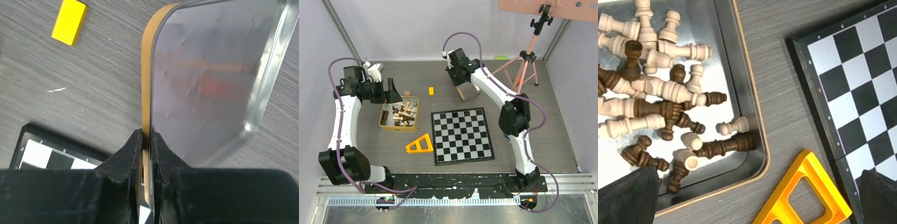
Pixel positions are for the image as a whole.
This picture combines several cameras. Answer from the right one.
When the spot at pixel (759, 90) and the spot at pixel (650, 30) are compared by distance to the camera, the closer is the spot at pixel (650, 30).
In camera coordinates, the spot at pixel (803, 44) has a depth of 370mm.
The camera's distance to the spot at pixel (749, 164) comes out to 357mm.
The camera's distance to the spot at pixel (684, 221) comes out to 352mm.
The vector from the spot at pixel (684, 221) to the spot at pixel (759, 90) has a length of 151mm.
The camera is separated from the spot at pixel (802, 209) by 401mm.
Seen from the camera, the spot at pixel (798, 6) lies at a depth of 383mm.
